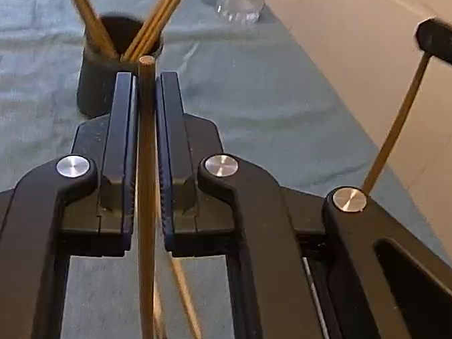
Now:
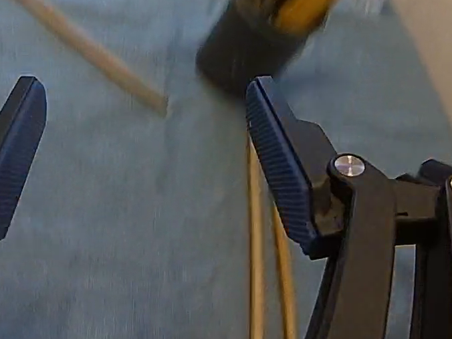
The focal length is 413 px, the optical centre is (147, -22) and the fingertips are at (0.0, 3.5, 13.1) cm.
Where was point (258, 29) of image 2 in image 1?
[113, 67]
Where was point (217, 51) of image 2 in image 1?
[87, 93]
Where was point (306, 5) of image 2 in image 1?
[145, 39]
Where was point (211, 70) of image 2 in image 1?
[86, 109]
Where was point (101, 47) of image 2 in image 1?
[0, 106]
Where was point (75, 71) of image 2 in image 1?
out of view
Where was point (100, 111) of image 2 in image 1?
[3, 155]
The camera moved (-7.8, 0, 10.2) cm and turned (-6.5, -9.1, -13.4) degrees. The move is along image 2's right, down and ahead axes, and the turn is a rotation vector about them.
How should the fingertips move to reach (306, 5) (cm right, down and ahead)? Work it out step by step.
In image 1: (145, 39)
Lens distortion: too large to triangulate
Depth ≈ 33.2 cm
Right of the camera ≈ 13.6 cm
Down from the camera ≈ 2.3 cm
Offset = (right, down, depth) - fingertips = (13.6, 2.3, 33.2) - (0.0, 3.5, 13.1) = (13.6, -1.2, 20.1) cm
Between the fingers? no
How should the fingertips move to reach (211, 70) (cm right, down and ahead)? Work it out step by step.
In image 1: (86, 109)
Lens distortion: too large to triangulate
Depth ≈ 35.6 cm
Right of the camera ≈ 5.7 cm
Down from the camera ≈ 8.2 cm
Offset = (right, down, depth) - fingertips = (5.7, 8.2, 35.6) - (0.0, 3.5, 13.1) = (5.7, 4.7, 22.5) cm
Between the fingers? no
